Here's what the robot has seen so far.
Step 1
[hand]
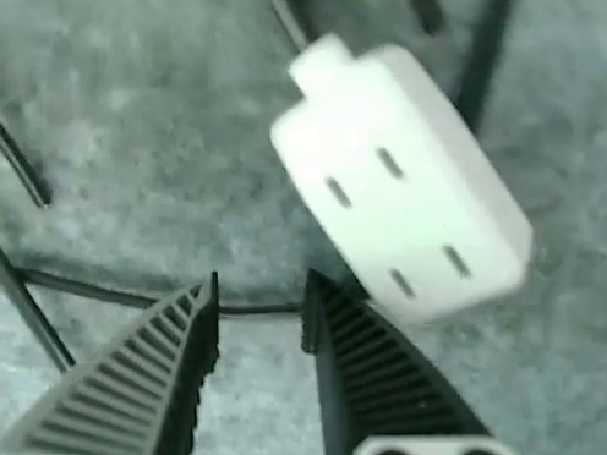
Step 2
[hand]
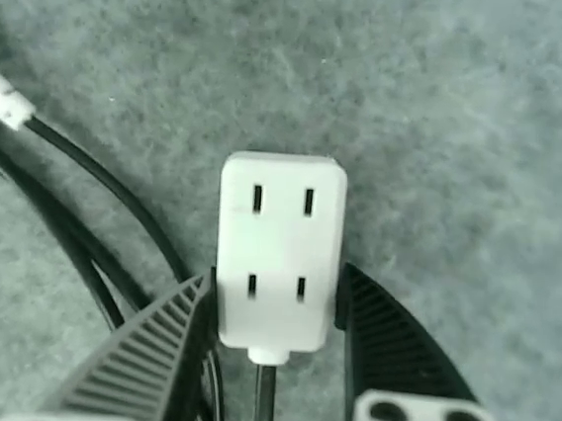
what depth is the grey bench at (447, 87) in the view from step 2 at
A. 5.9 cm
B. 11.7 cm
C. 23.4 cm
B.
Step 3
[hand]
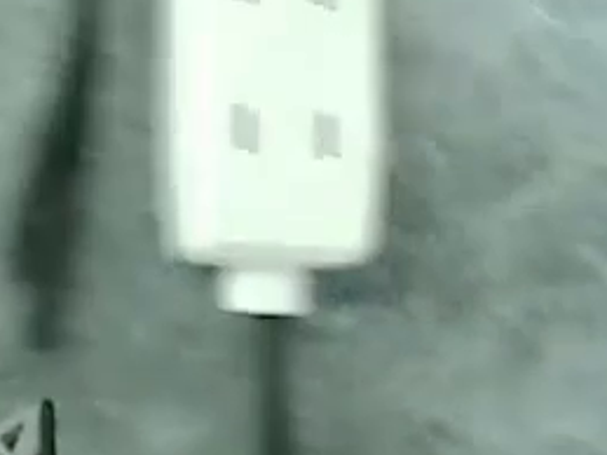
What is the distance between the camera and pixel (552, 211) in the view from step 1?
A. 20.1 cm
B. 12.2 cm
B.
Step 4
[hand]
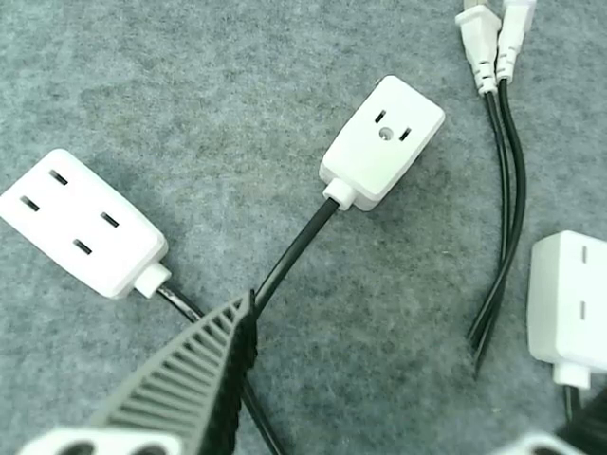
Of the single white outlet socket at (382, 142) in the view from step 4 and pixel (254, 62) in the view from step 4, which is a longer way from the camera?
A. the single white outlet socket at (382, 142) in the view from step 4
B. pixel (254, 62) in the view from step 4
B.
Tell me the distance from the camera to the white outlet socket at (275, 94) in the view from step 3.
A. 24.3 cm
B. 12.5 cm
B.
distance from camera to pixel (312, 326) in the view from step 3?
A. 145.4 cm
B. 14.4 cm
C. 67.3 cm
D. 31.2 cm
B.
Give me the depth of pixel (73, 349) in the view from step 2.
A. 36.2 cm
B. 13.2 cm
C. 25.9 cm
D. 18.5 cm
B.
